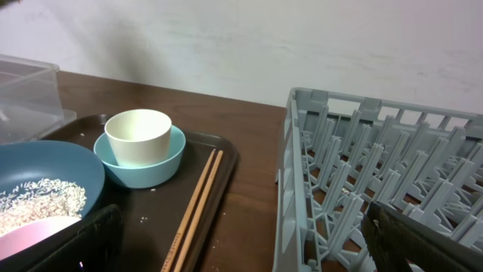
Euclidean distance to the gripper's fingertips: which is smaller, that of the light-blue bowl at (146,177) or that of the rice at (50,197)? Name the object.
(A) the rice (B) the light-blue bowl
(B)
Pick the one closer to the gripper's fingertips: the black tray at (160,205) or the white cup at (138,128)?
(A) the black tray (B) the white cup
(A)
